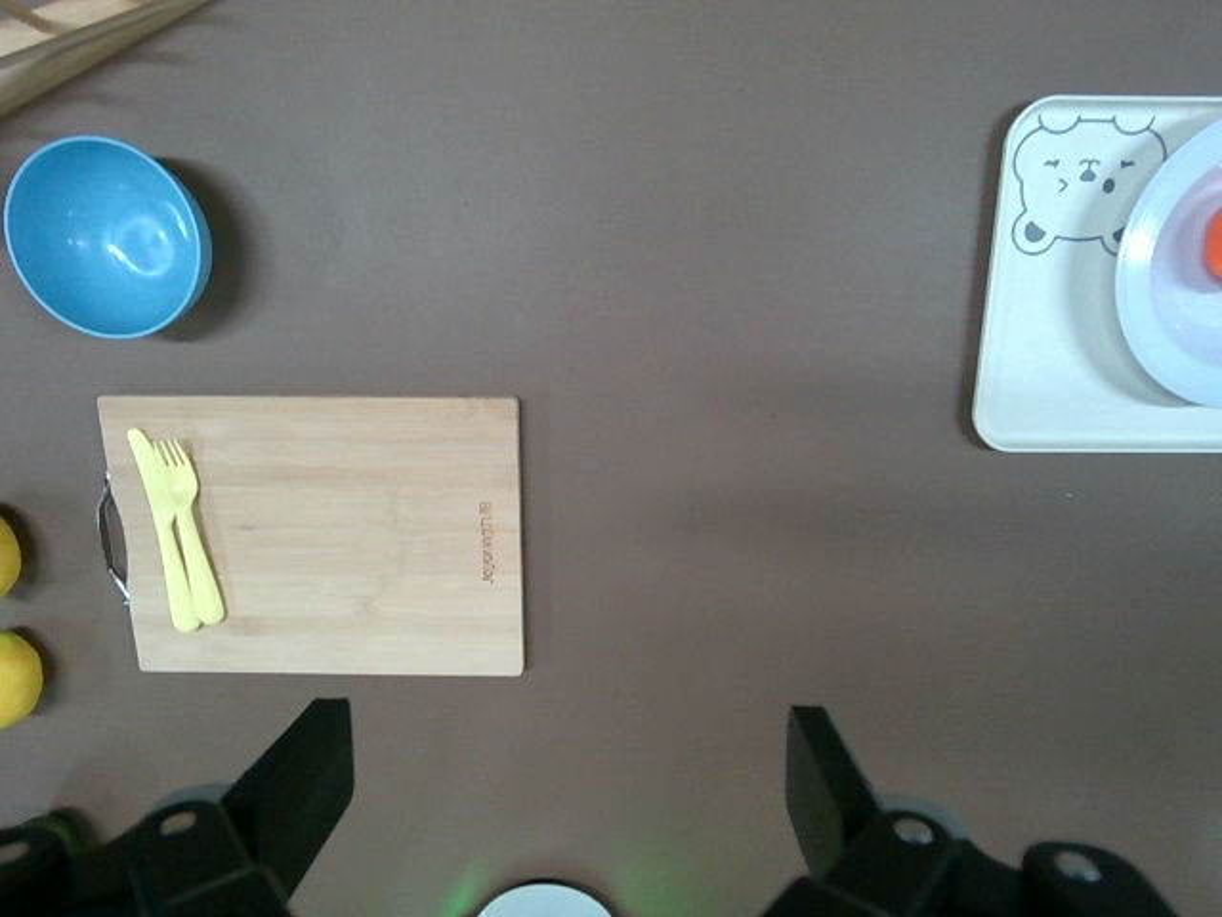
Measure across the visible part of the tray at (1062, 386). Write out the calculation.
Actual size ≈ 27.0 cm
Opposite edges: (1097, 96), (1097, 451)
Size in pixels = 451 - 96 = 355 px
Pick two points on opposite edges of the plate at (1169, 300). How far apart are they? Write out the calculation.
Actual size ≈ 17.5 cm
Opposite edges: (1168, 159), (1168, 390)
Size in pixels = 390 - 159 = 231 px
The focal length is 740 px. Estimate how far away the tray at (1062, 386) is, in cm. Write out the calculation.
Distance = focal length * actual size / size in pixels = 740 * 27.0 / 355 = 56.3 cm
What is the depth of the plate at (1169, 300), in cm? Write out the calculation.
Distance = focal length * actual size / size in pixels = 740 * 17.5 / 231 = 56.1 cm
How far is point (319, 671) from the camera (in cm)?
63.2
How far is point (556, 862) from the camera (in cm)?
68.9
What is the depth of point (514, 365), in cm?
58.4
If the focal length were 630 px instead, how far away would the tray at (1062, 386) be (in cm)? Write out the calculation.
Distance = focal length * actual size / size in pixels = 630 * 27.0 / 355 = 47.9 cm
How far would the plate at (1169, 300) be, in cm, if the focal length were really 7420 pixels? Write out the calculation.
Distance = focal length * actual size / size in pixels = 7420 * 17.5 / 231 = 562.1 cm
